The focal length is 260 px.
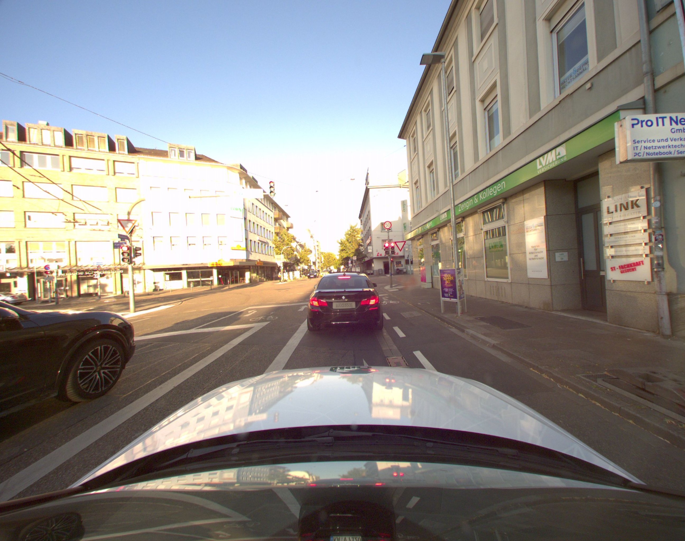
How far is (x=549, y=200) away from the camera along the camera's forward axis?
640 centimetres

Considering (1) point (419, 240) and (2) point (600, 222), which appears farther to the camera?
(1) point (419, 240)

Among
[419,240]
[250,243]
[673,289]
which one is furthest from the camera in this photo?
[250,243]

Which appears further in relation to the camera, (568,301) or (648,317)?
(568,301)

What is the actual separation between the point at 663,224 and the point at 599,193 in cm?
122

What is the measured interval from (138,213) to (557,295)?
40.0 m

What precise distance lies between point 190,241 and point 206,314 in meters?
28.3

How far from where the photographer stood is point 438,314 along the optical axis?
7.09m

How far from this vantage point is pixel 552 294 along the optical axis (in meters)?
6.41

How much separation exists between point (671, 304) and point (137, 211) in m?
41.4

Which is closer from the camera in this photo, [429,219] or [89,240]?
[429,219]

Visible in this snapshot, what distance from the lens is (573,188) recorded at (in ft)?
20.9

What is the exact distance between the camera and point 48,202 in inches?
1095

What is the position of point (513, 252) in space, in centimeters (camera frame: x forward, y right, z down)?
(772, 501, -50)

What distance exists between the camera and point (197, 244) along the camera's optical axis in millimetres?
33482

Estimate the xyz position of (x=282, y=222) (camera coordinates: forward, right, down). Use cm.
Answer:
(6177, -1564, -1114)

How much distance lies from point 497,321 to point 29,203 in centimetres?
4368

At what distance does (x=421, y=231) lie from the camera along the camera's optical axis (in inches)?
601

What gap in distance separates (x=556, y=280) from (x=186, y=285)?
122 feet

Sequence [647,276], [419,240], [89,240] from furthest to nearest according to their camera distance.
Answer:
[89,240]
[419,240]
[647,276]

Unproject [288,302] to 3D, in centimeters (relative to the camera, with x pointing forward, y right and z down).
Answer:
(1289, -295, 164)

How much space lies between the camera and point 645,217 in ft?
14.1

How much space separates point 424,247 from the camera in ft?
53.4
